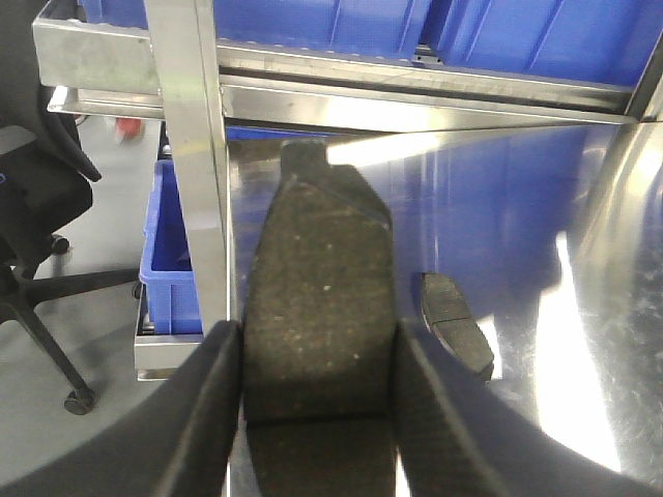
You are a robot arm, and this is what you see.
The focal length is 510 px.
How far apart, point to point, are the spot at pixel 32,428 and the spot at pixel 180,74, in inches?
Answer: 41.1in
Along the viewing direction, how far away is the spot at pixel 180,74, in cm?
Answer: 53.9cm
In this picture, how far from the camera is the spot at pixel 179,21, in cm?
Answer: 50.5cm
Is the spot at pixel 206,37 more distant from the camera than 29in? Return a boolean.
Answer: False
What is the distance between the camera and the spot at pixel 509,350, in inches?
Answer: 15.2in
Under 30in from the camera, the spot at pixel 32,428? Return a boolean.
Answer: False
